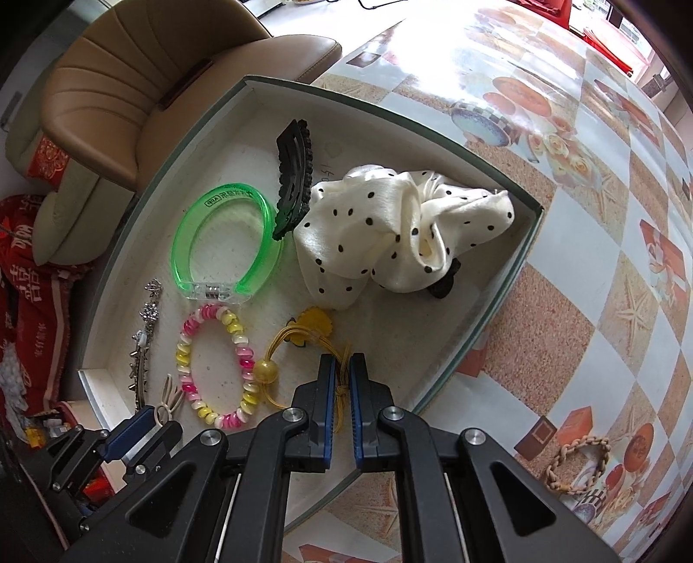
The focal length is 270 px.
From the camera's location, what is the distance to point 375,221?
0.080 meters

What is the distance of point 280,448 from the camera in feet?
0.198

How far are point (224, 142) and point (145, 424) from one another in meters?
0.221

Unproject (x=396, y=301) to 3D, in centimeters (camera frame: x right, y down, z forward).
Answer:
(2.8, 0.3, 13.0)

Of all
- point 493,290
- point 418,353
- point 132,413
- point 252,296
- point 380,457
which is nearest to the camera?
point 380,457

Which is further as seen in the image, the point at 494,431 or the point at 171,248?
the point at 171,248

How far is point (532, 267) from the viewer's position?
12.0 centimetres

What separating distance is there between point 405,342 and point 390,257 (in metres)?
0.056

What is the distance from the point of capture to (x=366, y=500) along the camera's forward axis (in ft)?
0.407

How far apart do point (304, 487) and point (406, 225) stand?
0.499 ft

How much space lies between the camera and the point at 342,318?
0.135 metres

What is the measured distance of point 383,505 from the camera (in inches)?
4.77

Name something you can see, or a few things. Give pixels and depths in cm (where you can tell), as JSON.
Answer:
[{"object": "patterned tablecloth", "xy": [607, 260]}, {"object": "pink-and-yellow bead bracelet", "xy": [182, 360]}, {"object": "polka-dot scrunchie", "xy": [390, 225], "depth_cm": 7.8}, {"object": "shallow white-lined tray", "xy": [426, 335], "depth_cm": 12.6}, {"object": "yellow hair tie", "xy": [303, 342]}, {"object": "green bangle", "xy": [225, 243]}]

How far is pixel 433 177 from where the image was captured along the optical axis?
110 mm

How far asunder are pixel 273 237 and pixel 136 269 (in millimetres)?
135

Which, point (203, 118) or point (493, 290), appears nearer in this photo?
point (493, 290)

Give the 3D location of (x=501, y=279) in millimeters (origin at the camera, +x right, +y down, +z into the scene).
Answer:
(70, -7, 101)

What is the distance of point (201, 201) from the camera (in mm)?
151
